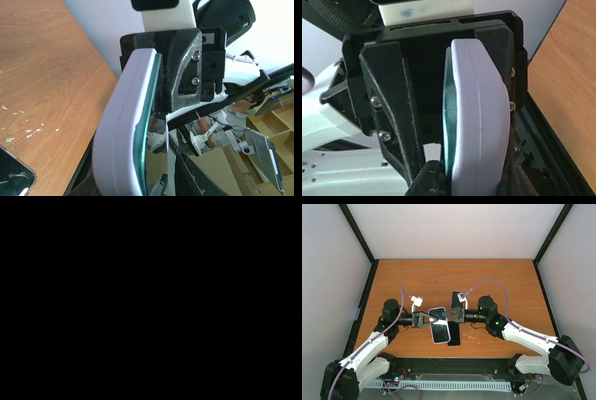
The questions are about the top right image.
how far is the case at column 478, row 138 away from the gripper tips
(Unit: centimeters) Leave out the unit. 2.6
